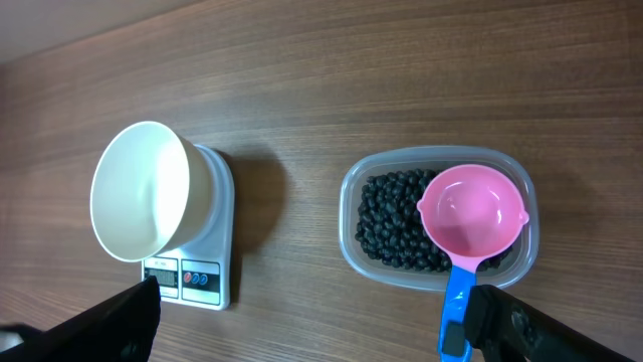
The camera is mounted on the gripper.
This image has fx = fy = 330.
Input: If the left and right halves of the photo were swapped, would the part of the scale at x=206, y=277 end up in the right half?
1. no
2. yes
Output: 2.
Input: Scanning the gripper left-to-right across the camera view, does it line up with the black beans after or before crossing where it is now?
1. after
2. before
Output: 1.
